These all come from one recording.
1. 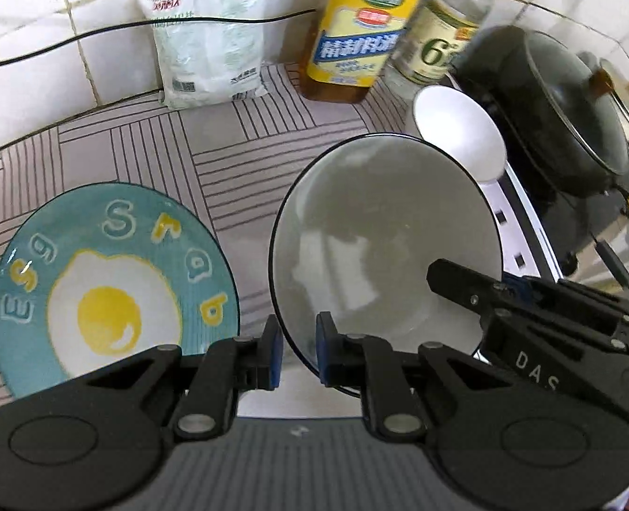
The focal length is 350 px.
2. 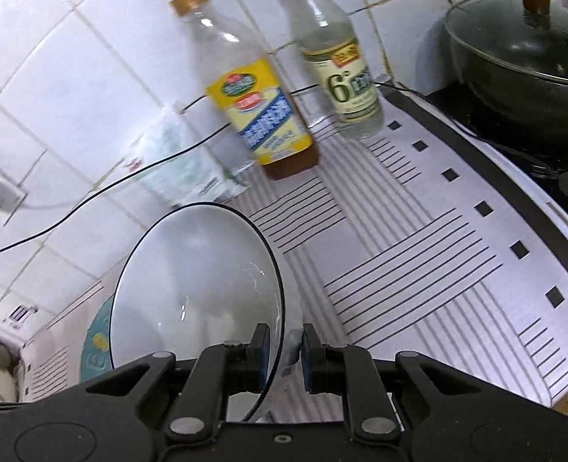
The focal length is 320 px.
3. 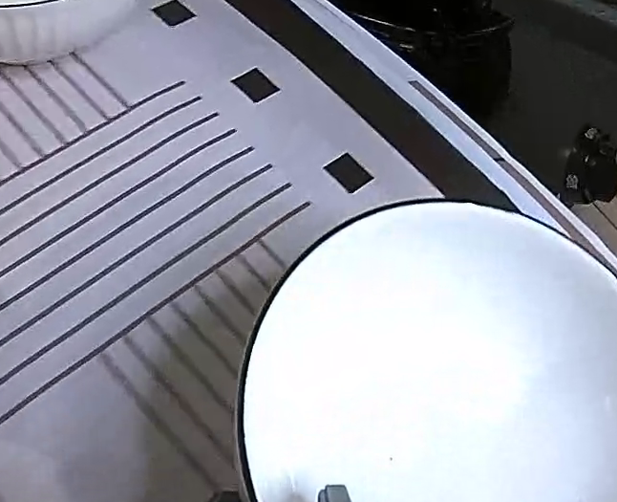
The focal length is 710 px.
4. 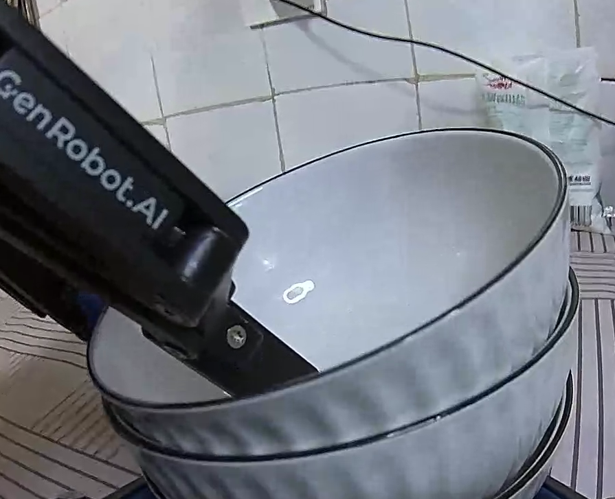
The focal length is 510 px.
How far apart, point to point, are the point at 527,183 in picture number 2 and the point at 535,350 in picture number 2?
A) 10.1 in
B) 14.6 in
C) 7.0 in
C
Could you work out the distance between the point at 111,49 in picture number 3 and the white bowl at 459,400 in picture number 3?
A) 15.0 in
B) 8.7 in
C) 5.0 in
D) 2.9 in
B
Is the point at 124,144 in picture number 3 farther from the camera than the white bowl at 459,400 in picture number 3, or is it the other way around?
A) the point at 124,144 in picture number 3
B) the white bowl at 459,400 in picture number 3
A
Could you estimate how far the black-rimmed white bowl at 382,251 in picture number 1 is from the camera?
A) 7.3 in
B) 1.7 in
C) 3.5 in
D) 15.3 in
A
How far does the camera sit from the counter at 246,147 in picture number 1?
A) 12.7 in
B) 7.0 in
A
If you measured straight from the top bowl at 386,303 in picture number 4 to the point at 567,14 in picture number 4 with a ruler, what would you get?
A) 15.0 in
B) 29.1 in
A
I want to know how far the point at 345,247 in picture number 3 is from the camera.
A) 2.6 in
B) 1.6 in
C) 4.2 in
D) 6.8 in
D
